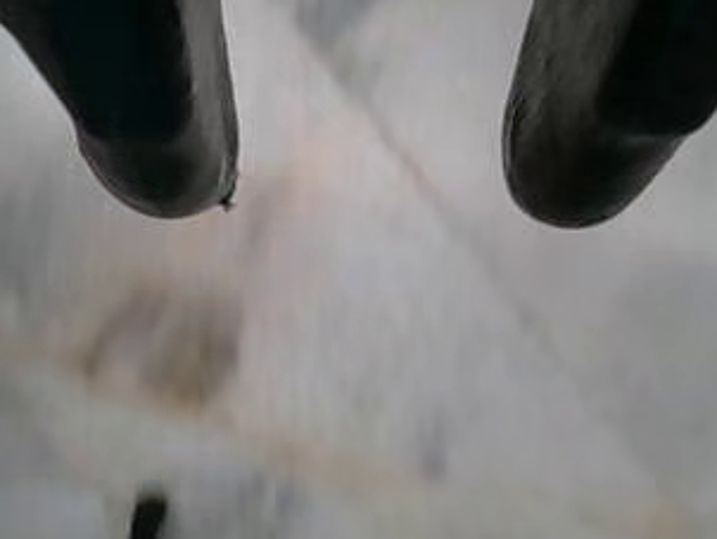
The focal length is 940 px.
**Question:** How long would a straight line from the surface at <5, 146> to the surface at <335, 378> be in m?
**Answer:** ~0.269 meters.

**Question:** Compute the depth of the surface at <435, 471> in camera coordinates. Report lengths in m.
**Answer:** ~0.680 meters.

**Question:** Range to the surface at <335, 378> in m?
**Answer:** ~0.658 meters.

